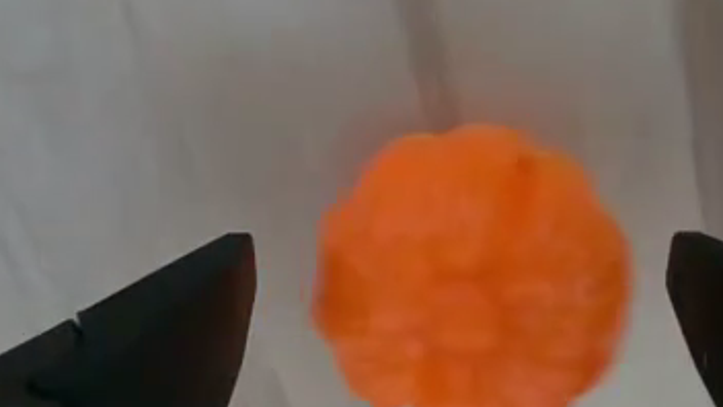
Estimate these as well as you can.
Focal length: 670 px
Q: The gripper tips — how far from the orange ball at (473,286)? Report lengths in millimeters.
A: 17
